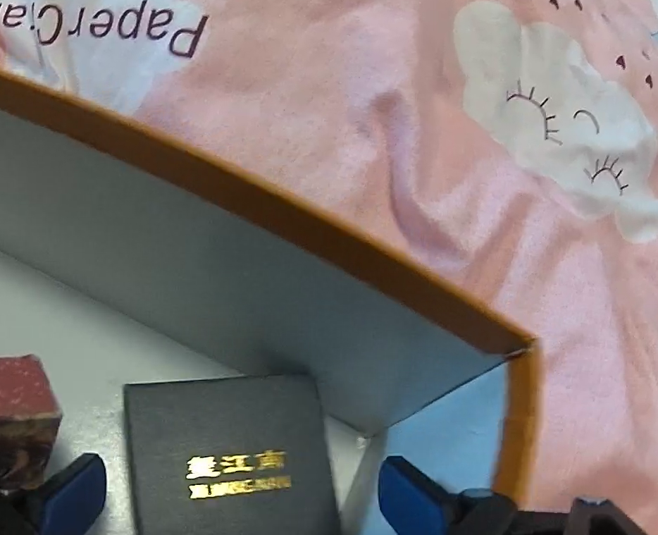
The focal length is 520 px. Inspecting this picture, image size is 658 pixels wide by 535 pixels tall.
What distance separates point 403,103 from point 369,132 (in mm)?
22

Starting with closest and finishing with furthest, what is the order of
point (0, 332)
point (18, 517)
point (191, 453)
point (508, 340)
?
point (18, 517), point (508, 340), point (191, 453), point (0, 332)

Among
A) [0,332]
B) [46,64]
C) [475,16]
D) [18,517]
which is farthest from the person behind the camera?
[475,16]

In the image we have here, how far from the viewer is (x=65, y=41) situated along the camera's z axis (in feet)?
0.795

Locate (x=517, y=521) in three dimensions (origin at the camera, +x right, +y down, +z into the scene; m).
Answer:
(0.037, 0.046, 0.086)

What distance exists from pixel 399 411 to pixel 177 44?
19.4 cm

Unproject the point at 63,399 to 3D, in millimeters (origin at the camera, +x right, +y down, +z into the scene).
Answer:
(-109, 53, 193)

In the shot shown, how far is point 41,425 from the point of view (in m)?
0.115

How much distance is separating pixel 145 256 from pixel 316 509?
0.367 feet

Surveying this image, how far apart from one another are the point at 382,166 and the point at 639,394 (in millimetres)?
171

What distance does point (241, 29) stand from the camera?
0.236 meters

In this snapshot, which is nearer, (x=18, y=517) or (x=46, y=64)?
(x=18, y=517)

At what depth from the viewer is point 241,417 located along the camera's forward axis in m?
0.187

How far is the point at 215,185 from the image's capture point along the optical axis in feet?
0.476

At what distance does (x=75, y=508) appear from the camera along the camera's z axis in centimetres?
10.0

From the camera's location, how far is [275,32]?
0.241 meters

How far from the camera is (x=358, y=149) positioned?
0.247 meters

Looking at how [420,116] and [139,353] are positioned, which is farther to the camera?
[420,116]

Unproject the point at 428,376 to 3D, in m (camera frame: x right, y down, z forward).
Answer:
(0.036, 0.037, 0.183)

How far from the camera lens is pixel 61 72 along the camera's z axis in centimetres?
24.5

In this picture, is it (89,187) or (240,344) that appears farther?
(240,344)

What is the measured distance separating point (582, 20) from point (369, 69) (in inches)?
9.98

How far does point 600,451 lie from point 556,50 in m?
0.289
